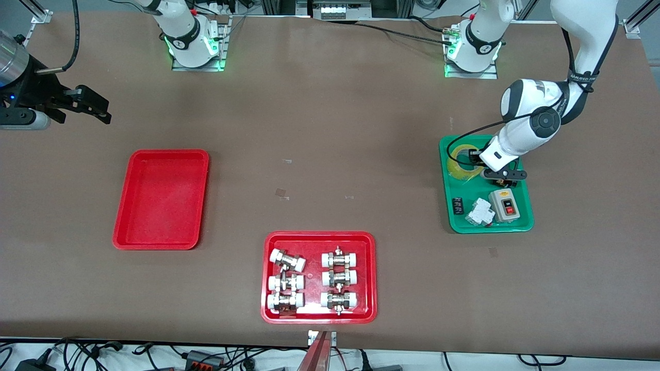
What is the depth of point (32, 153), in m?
1.161
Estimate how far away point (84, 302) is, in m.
0.998
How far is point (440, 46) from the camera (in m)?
1.293
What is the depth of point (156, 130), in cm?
119.0
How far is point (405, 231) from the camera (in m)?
1.067
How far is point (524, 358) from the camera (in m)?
0.954
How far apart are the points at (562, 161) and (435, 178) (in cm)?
44.3
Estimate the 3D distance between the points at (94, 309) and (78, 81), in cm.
83.4
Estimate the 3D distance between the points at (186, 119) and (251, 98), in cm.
24.5
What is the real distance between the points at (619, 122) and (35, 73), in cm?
163.6
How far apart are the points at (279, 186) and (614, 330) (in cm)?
109.0
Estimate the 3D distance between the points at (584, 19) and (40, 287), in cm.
154.7
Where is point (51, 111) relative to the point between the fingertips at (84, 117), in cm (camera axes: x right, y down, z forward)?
-4.4, -0.7, -2.6
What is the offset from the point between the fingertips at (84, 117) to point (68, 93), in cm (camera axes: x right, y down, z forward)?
4.5, -2.1, -9.8
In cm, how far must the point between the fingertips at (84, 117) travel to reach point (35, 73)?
15.2
